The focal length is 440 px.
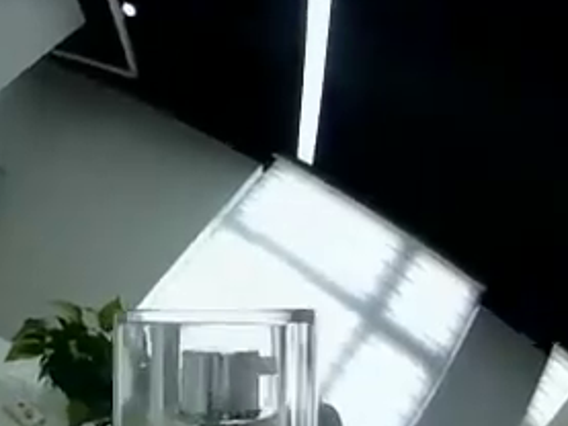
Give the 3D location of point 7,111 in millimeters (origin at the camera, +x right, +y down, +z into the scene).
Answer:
(-2284, -949, 3075)

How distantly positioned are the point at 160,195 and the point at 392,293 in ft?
5.42

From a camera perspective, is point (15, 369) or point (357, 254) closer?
point (15, 369)

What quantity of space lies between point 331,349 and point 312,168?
1.27m

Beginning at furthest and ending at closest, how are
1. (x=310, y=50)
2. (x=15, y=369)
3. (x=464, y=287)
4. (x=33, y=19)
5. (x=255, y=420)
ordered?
(x=464, y=287) → (x=33, y=19) → (x=310, y=50) → (x=15, y=369) → (x=255, y=420)

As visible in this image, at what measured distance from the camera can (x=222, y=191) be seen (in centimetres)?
289.3

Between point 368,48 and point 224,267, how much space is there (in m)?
1.56

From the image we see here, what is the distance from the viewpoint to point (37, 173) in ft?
9.23

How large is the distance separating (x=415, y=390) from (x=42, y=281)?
245.2 centimetres

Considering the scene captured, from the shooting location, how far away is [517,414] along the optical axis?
2.38 m

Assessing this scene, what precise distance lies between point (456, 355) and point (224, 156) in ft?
6.77

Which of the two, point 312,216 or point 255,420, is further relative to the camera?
point 312,216

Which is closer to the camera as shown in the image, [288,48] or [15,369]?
[15,369]

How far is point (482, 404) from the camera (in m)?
2.40

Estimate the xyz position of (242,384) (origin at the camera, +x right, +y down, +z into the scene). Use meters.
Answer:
(-0.007, 0.032, 0.076)

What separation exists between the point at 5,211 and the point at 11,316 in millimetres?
803

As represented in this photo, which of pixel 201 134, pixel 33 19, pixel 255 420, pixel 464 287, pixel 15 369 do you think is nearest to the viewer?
pixel 255 420

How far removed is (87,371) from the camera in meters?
0.85

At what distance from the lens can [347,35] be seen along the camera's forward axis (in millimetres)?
2231

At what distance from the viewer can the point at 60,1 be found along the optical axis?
7.825 ft

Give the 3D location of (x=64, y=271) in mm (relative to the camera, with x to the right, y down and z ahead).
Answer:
(-1385, 349, 2485)

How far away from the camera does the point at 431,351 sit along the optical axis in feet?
8.34

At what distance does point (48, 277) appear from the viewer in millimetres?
2452
